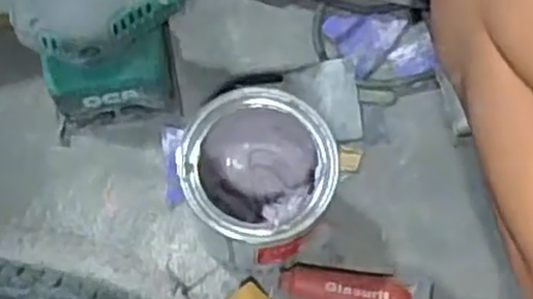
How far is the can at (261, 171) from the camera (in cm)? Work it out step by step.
Edges: (177, 166), (339, 166)
Real size ≈ 11.8 cm
Size in pixels = 339 - 177 = 162 px
Focal length ≈ 780 px
Distance = focal length × real size / size in pixels = 780 × 11.8 / 162 = 56.8 cm
